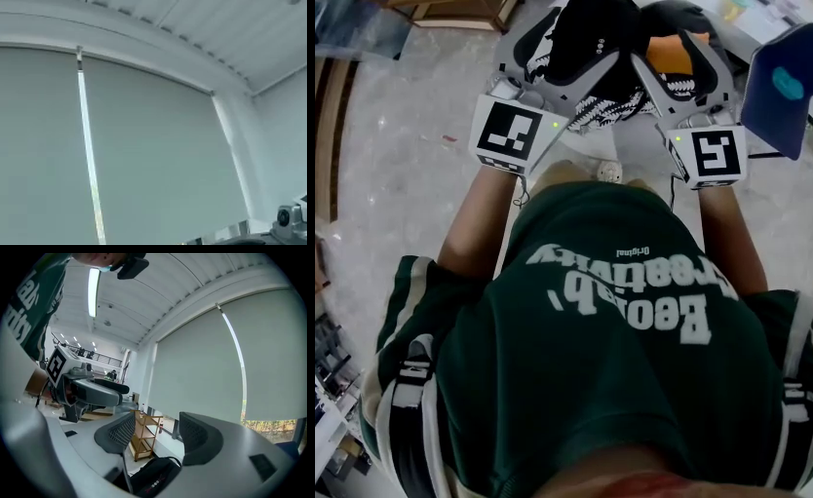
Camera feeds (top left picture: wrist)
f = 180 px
**farther from camera: the spot at pixel (271, 137) or the spot at pixel (270, 182)?**
spot at pixel (271, 137)

**Compute the norm of the vector from the spot at pixel (271, 137) to the spot at pixel (230, 33). Give it in m. Number only.**
2.05

**1.4 meters — is the spot at pixel (231, 60) closer than that to the camera?**
no

